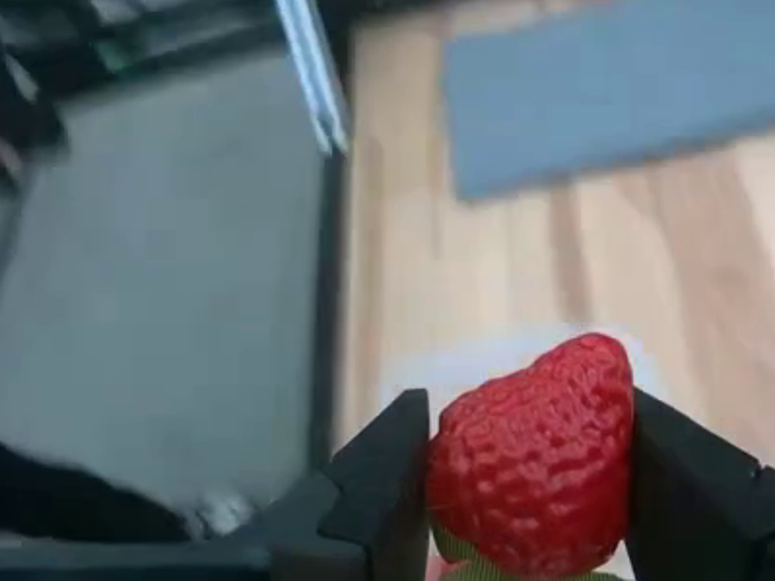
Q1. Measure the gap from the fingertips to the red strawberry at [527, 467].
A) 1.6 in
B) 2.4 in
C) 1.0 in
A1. C)

